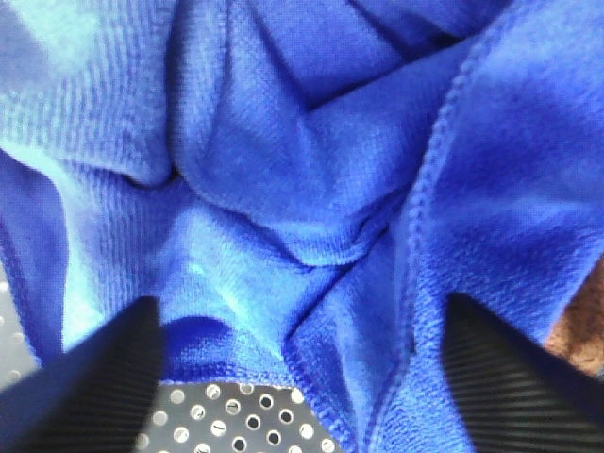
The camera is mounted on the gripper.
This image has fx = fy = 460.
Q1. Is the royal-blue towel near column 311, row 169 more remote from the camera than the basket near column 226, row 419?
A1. No

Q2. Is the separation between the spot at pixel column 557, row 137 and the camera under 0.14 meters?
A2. Yes

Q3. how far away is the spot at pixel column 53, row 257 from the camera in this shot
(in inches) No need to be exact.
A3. Maybe 7 inches.

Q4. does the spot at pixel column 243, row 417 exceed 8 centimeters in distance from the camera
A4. Yes

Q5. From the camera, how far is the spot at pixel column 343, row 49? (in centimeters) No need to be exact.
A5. Its depth is about 11 centimeters.

